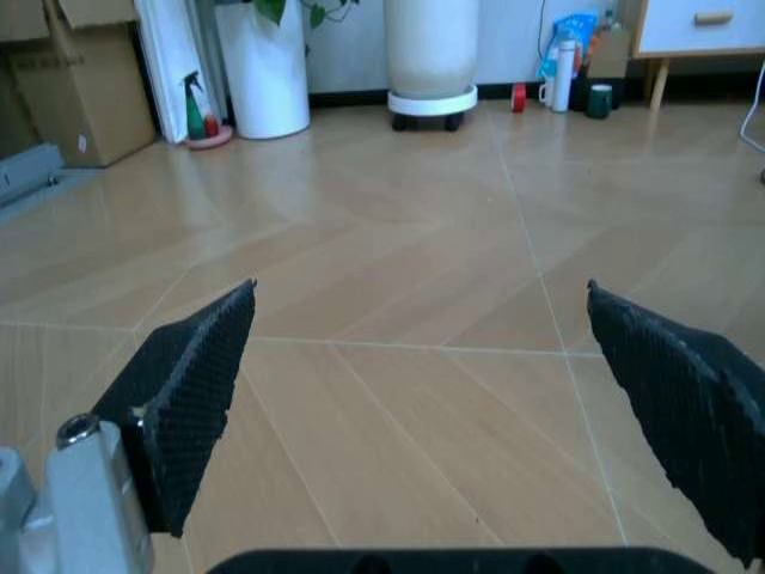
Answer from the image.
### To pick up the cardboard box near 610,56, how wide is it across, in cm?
13.4

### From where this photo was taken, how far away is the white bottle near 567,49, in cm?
160.7

